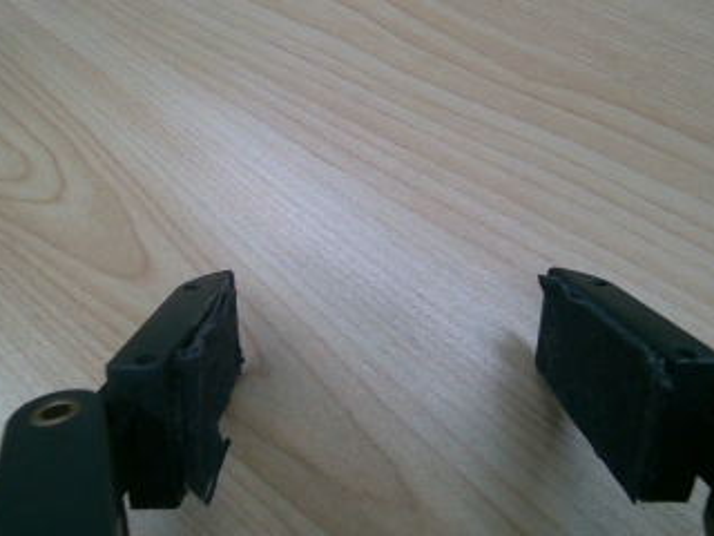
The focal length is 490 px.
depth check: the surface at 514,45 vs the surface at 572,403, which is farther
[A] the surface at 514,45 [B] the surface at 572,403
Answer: A
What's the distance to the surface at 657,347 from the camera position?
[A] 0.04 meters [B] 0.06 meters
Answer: B
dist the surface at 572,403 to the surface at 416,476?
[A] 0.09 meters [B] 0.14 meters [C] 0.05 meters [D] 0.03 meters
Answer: D
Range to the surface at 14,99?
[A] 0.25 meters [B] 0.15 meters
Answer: B
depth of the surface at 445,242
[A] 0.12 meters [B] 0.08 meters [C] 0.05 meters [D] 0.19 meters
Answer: A
